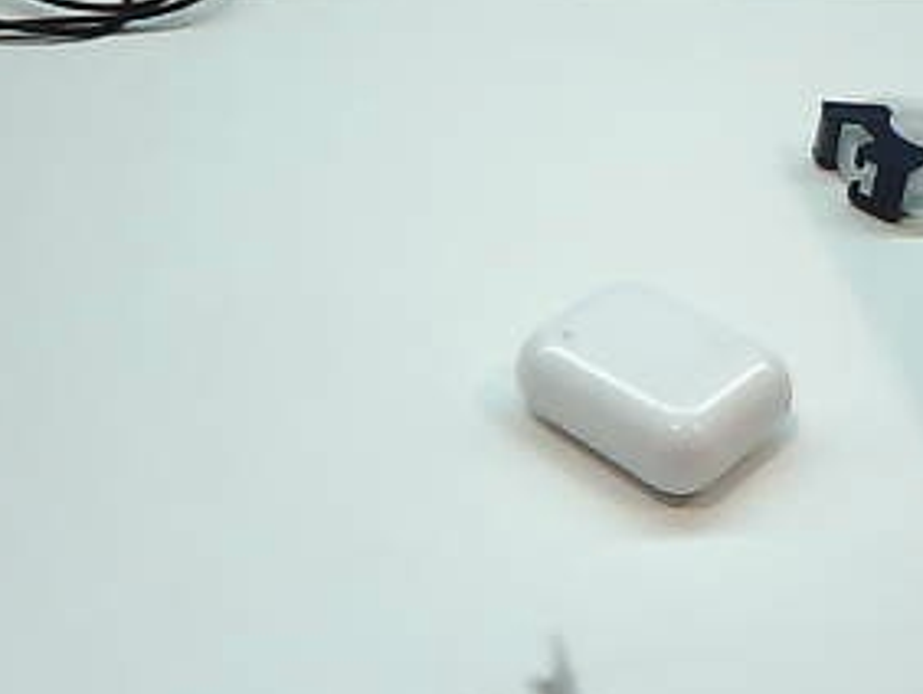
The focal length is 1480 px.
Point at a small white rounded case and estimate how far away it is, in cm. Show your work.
Position in the image: (659, 391)
Edge pixels: (552, 318), (763, 456)
Span in pixels = √((763 − 552)² + (456 − 318)²) = 252 px
True span ≈ 5.5 cm
Depth = focal length × true span / span in pixels = 1480 × 5.5 / 252 = 32.3 cm
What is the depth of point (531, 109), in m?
0.449
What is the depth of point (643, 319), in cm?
33.1
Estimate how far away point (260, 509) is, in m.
0.302
